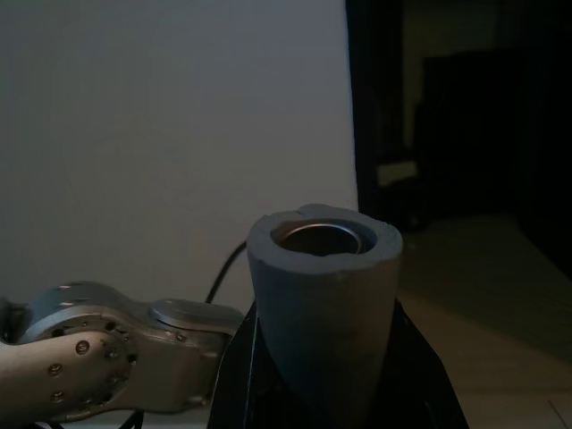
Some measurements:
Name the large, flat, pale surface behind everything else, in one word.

Wall

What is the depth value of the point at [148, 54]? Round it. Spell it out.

Forty-nine centimetres

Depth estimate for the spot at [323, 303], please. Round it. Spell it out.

Six centimetres

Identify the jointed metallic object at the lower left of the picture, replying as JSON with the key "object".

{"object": "robot arm"}

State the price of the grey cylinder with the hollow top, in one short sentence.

I can't tell its price from the photo.

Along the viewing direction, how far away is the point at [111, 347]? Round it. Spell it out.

Seventeen centimetres

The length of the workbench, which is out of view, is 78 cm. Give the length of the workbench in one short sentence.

The workbench is 78 cm long.

